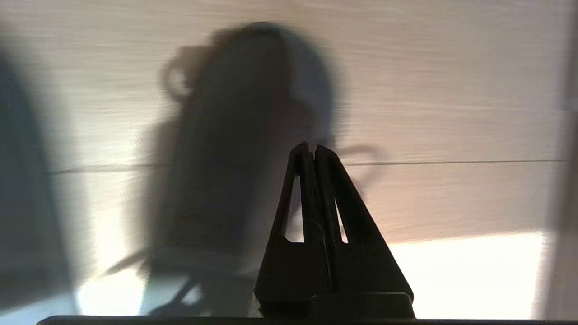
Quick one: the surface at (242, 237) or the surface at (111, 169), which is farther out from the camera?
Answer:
the surface at (242, 237)
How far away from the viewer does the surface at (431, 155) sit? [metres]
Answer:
0.256 m or so.
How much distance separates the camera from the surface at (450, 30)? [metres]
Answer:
The surface at (450, 30) sits about 0.241 m away.
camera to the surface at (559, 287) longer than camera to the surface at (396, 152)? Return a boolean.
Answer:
True
